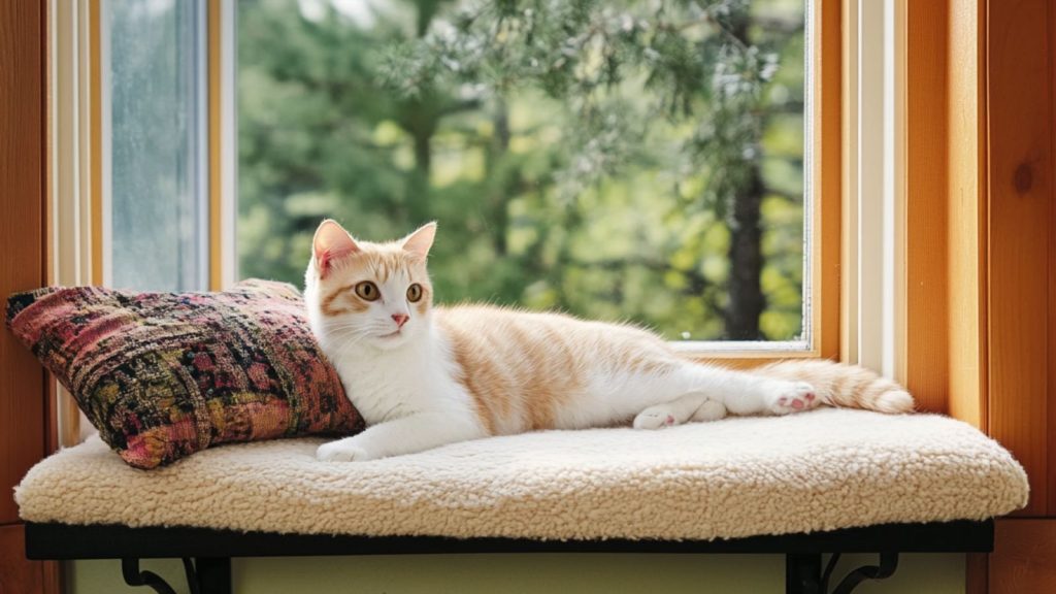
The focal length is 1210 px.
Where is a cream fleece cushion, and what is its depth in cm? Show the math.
Location: (562, 483)
Opposite edges: (23, 498), (1020, 468)
Span in the image = √((1020 − 23)² + (498 − 468)²) = 997 px
Actual span ≈ 77.8 cm
Depth = focal length × actual span ÷ span in the image = 1210 × 77.8 ÷ 997 = 94.4 cm
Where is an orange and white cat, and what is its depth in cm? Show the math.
Location: (520, 364)
Opposite edges: (312, 330), (909, 410)
Span in the image = √((909 − 312)² + (410 − 330)²) = 602 px
Actual span ≈ 57.4 cm
Depth = focal length × actual span ÷ span in the image = 1210 × 57.4 ÷ 602 = 115.4 cm
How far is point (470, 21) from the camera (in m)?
1.456
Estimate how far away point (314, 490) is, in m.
0.942
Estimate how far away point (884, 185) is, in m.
1.199
